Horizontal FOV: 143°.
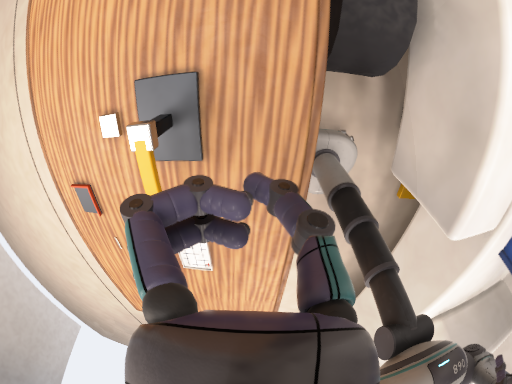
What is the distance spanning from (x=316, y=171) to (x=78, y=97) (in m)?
1.031

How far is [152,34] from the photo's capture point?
0.300 metres

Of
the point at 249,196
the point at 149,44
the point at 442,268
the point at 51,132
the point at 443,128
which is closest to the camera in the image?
the point at 249,196

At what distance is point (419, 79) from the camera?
60.5cm

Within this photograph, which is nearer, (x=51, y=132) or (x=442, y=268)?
(x=51, y=132)

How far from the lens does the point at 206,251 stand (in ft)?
2.082

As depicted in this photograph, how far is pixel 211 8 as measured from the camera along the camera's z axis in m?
0.279

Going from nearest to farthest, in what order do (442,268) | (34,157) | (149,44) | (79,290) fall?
(149,44) → (442,268) → (34,157) → (79,290)

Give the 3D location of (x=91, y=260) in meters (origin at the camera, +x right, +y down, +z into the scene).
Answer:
(-2.473, 1.030, 2.264)

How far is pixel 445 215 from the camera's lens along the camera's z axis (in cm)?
55.0

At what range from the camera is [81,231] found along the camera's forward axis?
2.098 ft

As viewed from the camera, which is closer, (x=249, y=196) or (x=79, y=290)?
(x=249, y=196)

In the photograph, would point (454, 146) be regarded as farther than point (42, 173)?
No

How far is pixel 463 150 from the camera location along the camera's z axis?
1.451 feet

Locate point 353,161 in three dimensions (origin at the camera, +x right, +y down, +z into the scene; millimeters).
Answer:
(565, -177, 1089)

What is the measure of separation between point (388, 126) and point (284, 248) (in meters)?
1.214

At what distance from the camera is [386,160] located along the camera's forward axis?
1.344 metres

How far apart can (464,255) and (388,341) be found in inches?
35.76

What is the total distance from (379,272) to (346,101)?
107.0 cm

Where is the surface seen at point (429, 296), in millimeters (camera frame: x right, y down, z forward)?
(1108, 668, 853)

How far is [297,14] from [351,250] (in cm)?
207.8

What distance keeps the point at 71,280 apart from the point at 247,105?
521.6 centimetres

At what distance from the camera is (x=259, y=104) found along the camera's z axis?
393 millimetres
